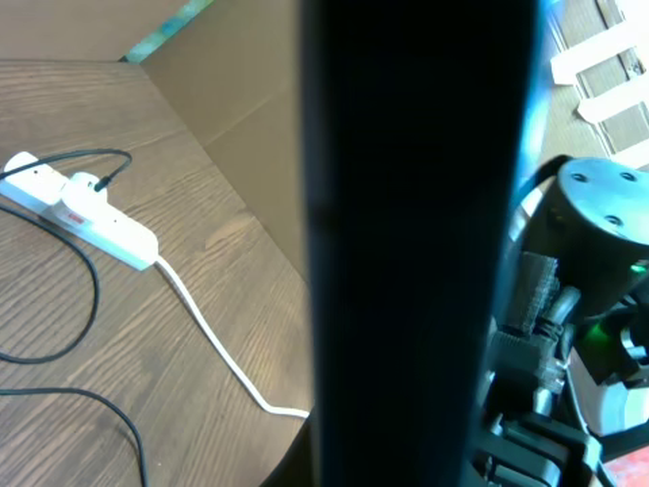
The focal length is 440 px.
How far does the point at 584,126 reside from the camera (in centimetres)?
88.7

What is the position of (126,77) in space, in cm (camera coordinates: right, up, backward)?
(-38.9, 32.7, -89.6)

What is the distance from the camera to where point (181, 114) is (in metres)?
1.002

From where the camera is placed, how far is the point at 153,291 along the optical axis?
652 mm

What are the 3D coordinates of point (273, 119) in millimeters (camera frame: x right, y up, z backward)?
(-110, 273, -983)

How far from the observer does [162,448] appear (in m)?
0.530

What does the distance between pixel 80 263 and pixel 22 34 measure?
328mm

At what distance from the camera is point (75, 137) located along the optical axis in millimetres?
681

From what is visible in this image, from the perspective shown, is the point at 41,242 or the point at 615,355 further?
the point at 41,242

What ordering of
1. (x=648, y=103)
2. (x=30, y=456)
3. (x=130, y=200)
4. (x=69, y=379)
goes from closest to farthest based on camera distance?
(x=30, y=456)
(x=69, y=379)
(x=130, y=200)
(x=648, y=103)

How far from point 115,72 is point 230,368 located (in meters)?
0.608

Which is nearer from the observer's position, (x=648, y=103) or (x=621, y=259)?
(x=621, y=259)

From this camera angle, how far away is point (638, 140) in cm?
88.1

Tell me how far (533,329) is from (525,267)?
2.2cm

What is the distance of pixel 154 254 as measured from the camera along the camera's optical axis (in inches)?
25.71

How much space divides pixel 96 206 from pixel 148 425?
273mm

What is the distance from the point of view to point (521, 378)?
0.138m

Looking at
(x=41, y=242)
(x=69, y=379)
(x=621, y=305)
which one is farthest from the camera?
(x=41, y=242)

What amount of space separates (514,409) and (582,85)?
3.003 ft

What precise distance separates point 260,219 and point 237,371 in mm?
442

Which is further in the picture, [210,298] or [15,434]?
[210,298]

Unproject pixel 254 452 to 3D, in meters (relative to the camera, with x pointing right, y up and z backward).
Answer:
(-0.101, -0.307, -0.651)

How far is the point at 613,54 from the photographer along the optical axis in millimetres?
833
